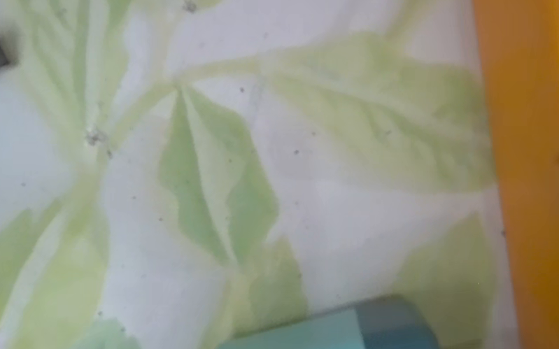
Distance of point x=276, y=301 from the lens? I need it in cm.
10.2 cm
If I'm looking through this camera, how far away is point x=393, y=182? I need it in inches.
3.9 in
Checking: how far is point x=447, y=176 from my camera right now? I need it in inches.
3.9 in
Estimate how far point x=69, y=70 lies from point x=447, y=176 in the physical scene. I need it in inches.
3.3 in
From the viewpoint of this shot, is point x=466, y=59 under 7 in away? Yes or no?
Yes
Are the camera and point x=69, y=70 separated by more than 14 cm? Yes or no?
No
